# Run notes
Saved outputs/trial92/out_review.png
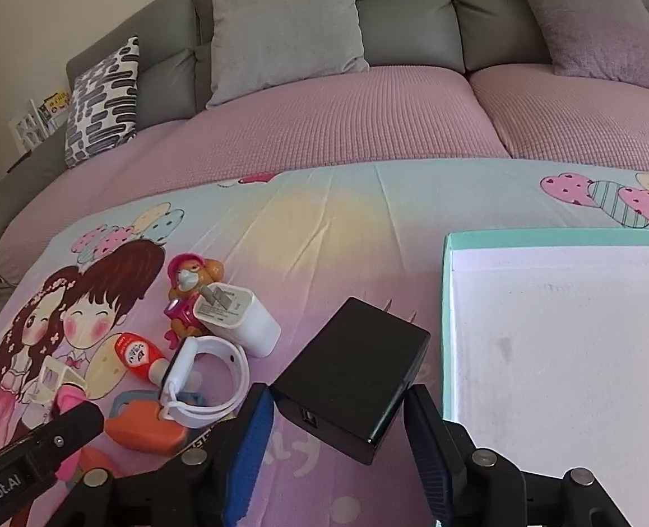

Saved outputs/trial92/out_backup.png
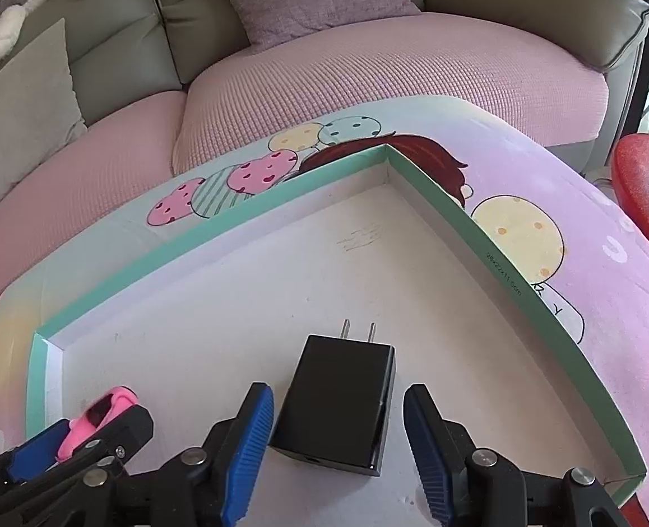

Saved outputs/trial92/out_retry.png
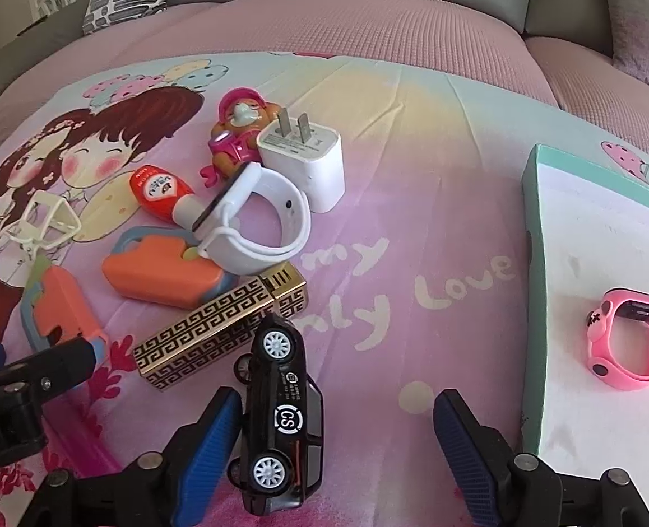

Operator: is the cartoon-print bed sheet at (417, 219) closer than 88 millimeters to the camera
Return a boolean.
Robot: False
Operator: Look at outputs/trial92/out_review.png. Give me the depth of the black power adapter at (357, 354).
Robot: 116 millimeters.
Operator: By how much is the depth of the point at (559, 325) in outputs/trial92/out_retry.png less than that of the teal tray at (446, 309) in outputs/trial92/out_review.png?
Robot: 32 millimeters.
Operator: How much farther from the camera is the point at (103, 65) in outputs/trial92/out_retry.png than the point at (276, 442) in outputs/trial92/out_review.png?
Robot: 353 millimeters.
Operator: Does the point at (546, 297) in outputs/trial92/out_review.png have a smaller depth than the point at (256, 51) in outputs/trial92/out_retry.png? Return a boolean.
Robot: True
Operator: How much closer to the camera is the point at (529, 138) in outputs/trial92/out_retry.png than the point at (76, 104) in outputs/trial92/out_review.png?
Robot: 667 millimeters.
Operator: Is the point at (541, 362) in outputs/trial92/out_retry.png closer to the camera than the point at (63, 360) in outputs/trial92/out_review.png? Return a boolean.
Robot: True
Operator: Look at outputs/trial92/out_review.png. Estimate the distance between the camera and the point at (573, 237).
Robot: 177 millimeters.
